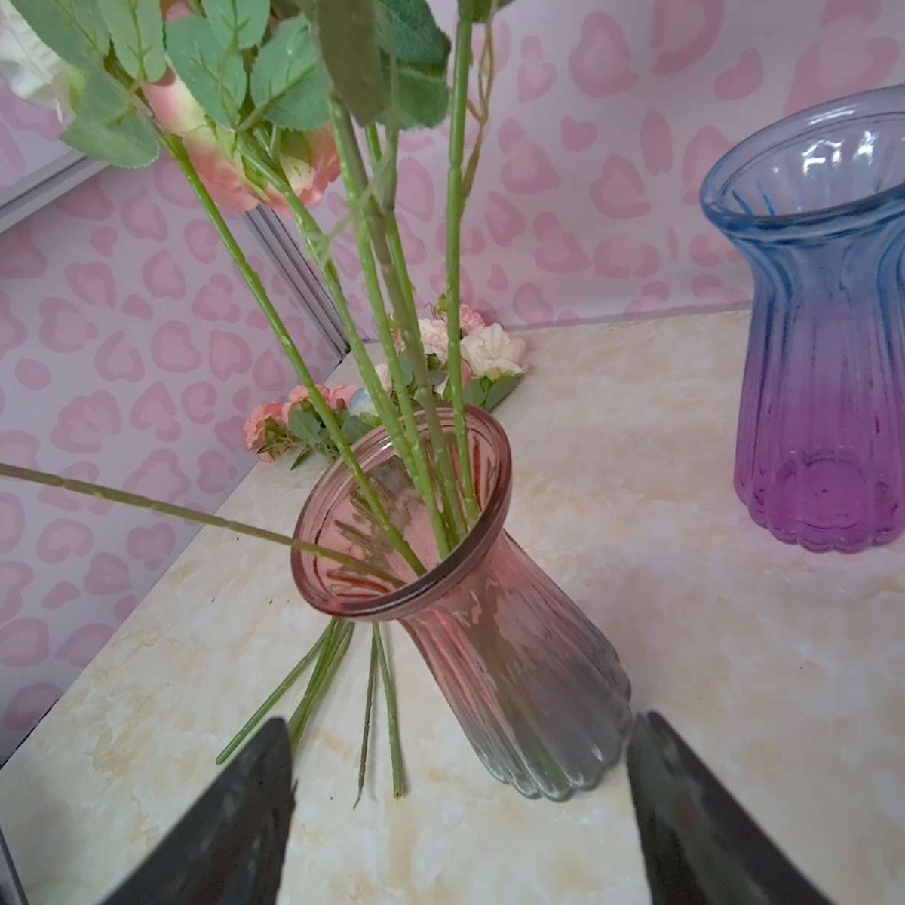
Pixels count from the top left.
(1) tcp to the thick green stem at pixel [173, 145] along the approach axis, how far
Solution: 17.9 centimetres.
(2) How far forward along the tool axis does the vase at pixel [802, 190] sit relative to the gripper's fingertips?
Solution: 21.6 centimetres.
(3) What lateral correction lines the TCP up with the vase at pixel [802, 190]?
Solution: 17.5 centimetres to the right.
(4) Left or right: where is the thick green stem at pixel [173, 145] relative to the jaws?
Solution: Left.
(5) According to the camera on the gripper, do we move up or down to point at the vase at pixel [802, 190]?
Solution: Up.
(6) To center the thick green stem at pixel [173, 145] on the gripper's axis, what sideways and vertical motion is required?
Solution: 11.4 centimetres to the left / 10.0 centimetres up.
